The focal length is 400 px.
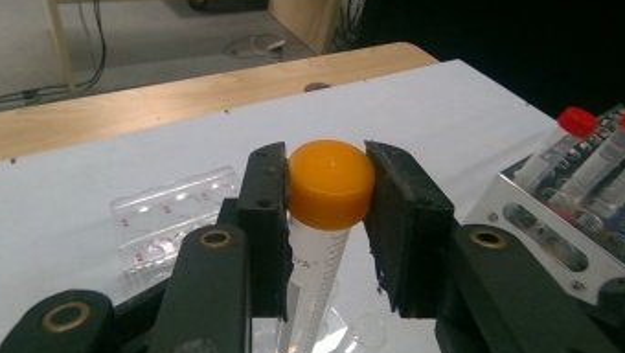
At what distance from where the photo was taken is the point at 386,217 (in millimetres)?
90

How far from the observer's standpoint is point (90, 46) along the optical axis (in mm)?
1665

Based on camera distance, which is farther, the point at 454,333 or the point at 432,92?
the point at 432,92

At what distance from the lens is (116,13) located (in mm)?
1971

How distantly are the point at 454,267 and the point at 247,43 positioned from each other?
6.843ft

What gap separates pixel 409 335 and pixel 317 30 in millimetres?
1885

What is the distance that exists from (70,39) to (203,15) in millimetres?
723

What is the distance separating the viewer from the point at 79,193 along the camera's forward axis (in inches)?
11.97

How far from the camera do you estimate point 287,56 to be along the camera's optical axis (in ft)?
6.471

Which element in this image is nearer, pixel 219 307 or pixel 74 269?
pixel 219 307

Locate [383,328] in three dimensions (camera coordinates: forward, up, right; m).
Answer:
(0.162, -0.060, 0.028)

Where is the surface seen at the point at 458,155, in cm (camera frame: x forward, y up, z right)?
(44.6, 2.3, 15.8)

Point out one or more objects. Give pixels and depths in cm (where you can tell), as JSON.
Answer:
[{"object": "orange-capped tube", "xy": [324, 192], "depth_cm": 9.0}, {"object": "clear rack", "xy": [171, 221]}, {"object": "metal rack", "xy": [574, 217], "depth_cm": 29.2}]

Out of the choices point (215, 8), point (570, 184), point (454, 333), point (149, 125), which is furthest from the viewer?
point (215, 8)

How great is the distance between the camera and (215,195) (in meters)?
0.241

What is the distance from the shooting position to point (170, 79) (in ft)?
5.348

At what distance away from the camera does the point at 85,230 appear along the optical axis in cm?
28.2

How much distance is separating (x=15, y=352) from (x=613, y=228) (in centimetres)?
34.5
